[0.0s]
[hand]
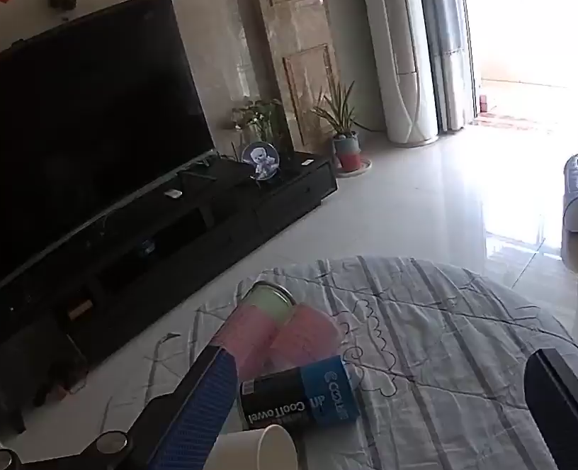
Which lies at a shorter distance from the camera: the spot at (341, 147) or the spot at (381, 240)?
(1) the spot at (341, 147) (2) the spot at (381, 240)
2
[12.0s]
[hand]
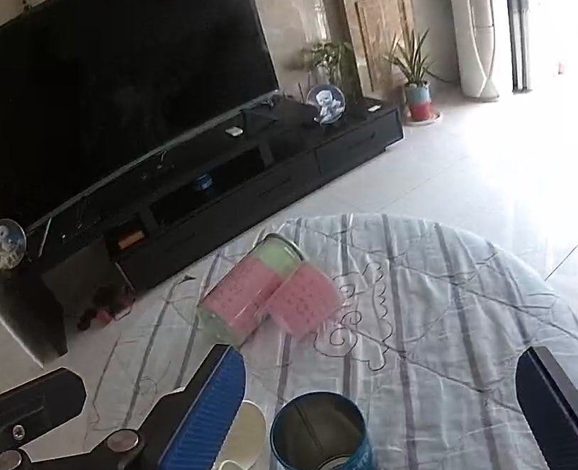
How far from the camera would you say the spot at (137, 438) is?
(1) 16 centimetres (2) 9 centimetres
2
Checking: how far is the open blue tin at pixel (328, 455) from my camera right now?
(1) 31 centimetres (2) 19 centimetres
1
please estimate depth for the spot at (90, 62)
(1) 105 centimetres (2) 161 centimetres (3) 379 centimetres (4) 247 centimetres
2
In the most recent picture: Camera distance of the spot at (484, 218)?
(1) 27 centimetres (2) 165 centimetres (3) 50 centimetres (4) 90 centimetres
2
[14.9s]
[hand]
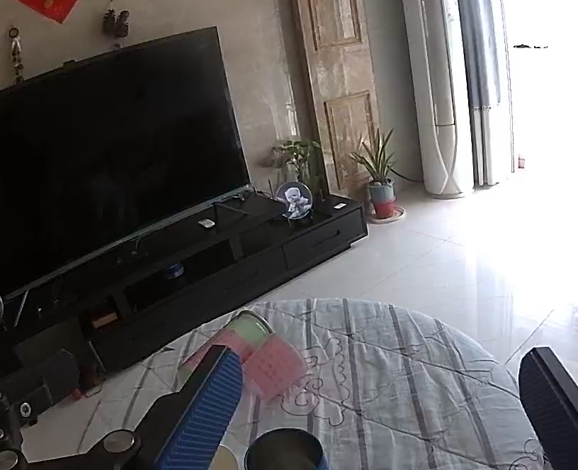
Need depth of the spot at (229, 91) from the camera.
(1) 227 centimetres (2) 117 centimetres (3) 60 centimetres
1
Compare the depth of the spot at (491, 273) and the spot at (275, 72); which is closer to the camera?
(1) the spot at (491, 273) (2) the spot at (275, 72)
1
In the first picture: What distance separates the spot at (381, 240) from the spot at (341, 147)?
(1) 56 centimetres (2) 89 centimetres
2
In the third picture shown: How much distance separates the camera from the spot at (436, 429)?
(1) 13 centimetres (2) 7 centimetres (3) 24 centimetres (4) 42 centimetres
4
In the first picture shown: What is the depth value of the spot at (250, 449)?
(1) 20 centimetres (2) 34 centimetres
2
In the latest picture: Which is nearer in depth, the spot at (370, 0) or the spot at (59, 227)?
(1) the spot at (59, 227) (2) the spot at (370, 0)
1
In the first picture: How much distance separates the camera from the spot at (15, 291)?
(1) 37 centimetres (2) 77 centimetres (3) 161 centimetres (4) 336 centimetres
3
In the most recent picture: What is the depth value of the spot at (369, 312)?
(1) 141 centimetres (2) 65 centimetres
2
